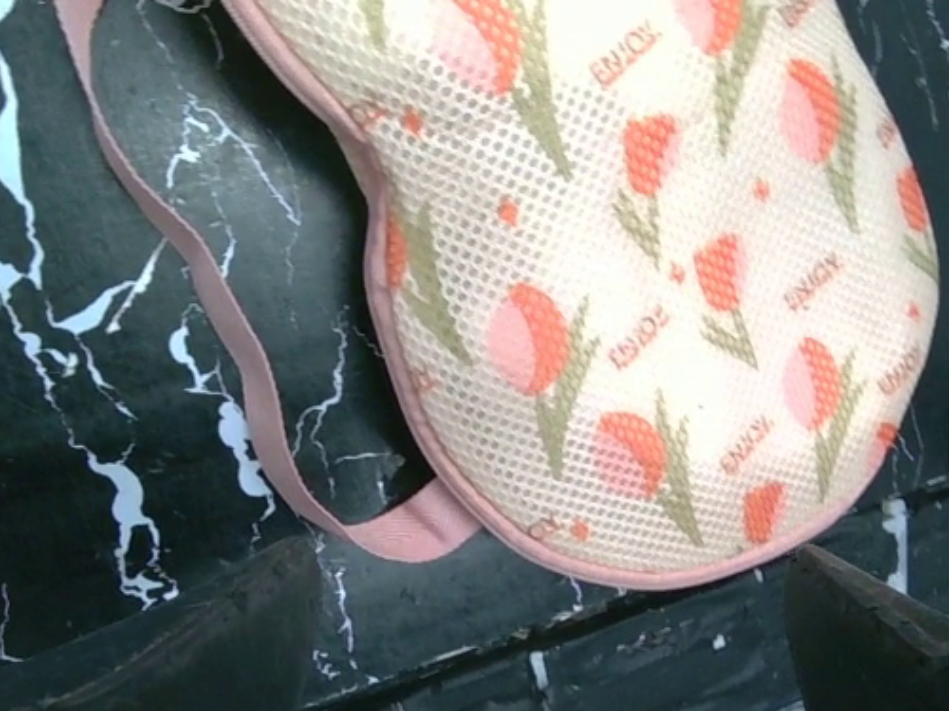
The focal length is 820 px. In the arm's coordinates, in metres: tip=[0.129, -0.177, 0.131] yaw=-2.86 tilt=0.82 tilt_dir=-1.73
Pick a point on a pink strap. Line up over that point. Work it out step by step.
Pink strap: at (412, 535)
Spot straight below the gripper: (394, 467)
Gap right in the image ≈ 0.004 m
Gap up in the image ≈ -0.021 m
Image right, in the arm's axes = (cos(yaw), sin(yaw)) = (cos(-2.86), sin(-2.86)) = (-0.961, -0.278)
Image up, in the arm's axes = (-sin(yaw), cos(yaw)) = (0.278, -0.961)
Move = gap right × image right + gap up × image up = 0.004 × (-0.961, -0.278) + (-0.021) × (0.278, -0.961) = (-0.010, 0.019) m
Target = tip + move = (0.129, -0.177) + (-0.010, 0.019) = (0.119, -0.158) m
Length of the move = √((-0.010)² + 0.019²) = 0.021 m
Lined up to begin with (within 0.02 m)? 0.021 ≥ 0.02, so no
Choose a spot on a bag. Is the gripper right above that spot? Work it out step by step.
Bag: at (651, 285)
Spot straight below the gripper: (394, 467)
Gap right in the image ≈ 0.063 m
Gap up in the image ≈ 0.055 m
Image right, in the arm's axes = (cos(yaw), sin(yaw)) = (cos(-2.86), sin(-2.86)) = (-0.961, -0.278)
Image up, in the arm's axes = (-sin(yaw), cos(yaw)) = (0.278, -0.961)
Move = gap right × image right + gap up × image up = 0.063 × (-0.961, -0.278) + 0.055 × (0.278, -0.961) = (-0.045, -0.070) m
Target = tip + move = (0.129, -0.177) + (-0.045, -0.070) = (0.084, -0.247) m
Length of the move = √((-0.045)² + (-0.070)²) = 0.083 m
Lined up (within 0.02 m)? 0.083 ≥ 0.02, so no
